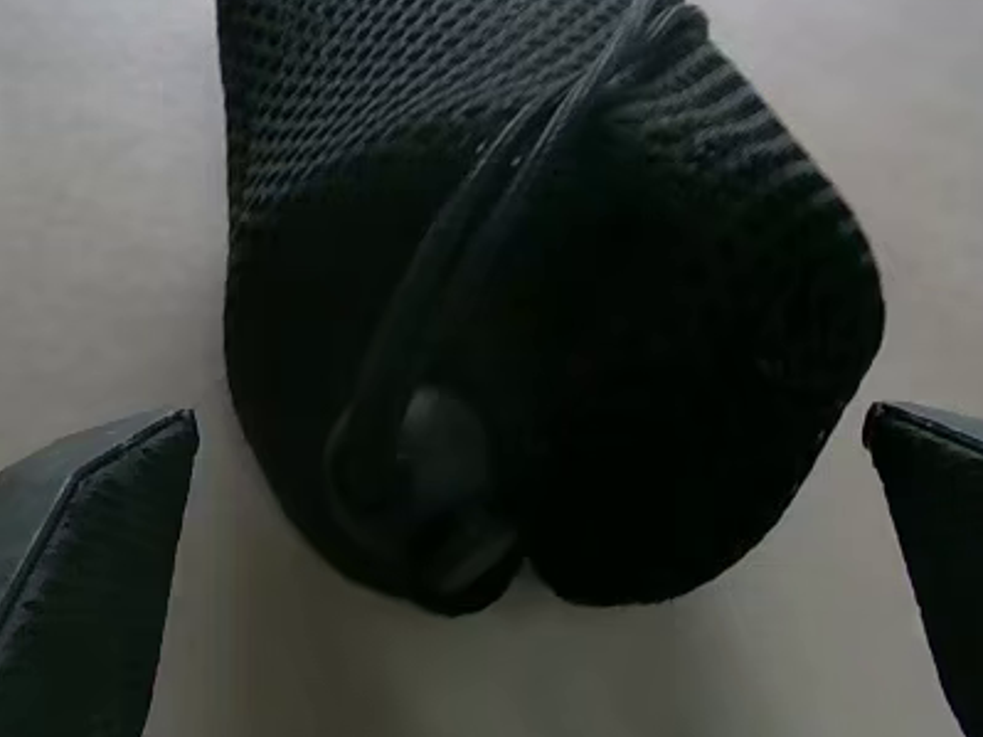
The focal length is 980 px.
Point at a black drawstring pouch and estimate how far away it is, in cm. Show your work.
Location: (644, 390)
Endpoints: (230, 261), (855, 222)
Apparent size = √((855 − 230)² + (261 − 222)²) = 626 px
Actual size ≈ 7.1 cm
Depth = focal length × actual size ÷ apparent size = 980 × 7.1 ÷ 626 = 11.1 cm
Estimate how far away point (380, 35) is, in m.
0.130
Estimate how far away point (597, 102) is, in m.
0.100
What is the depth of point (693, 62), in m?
0.108
